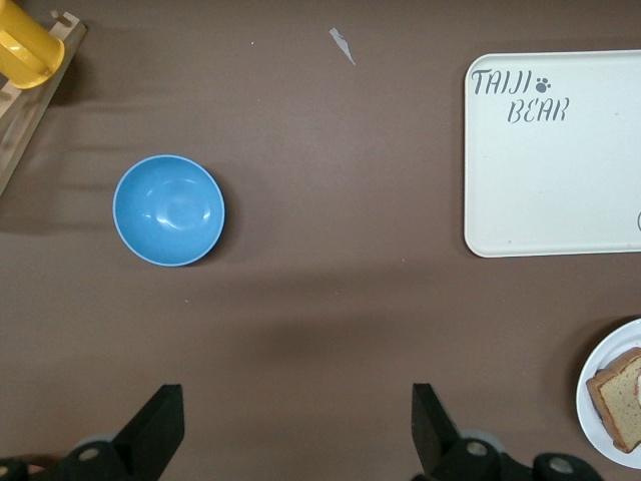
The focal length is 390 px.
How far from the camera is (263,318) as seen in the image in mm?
534

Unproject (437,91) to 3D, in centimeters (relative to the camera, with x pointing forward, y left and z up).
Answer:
(50.6, -14.9, 20.1)

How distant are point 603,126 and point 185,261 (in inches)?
22.70

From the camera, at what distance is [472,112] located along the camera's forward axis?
0.509 m

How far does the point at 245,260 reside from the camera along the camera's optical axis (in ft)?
1.722

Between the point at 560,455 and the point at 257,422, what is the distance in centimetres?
51.8

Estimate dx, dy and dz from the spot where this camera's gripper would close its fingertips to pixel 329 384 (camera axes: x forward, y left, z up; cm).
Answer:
(38.2, -1.8, -13.4)

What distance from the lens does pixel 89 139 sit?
0.503 meters

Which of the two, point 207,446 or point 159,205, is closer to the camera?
point 159,205

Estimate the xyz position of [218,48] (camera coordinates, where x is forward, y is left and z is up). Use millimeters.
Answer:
(494, 135, 252)

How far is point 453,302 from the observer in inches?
21.17

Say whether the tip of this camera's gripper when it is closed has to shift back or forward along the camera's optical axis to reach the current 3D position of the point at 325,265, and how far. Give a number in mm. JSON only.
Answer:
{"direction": "forward", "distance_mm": 364}

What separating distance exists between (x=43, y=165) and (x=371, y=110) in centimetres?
43.6

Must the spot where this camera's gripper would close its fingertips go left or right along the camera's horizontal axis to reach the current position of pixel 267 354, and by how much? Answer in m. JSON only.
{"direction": "left", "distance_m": 0.067}

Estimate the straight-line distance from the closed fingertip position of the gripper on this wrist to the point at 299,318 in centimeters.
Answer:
37.4

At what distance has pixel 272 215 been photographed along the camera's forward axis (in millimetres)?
519

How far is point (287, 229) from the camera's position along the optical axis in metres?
0.522

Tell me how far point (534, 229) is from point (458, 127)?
17.5 cm

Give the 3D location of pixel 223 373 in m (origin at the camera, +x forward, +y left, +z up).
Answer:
(0.542, 0.140, -0.179)

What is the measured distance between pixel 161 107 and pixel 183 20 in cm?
11.3

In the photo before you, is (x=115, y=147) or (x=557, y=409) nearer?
(x=115, y=147)

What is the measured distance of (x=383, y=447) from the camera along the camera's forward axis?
55.9cm

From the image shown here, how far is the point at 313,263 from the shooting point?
20.77 inches

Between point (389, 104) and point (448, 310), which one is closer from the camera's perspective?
point (389, 104)

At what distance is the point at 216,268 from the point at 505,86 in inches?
17.81
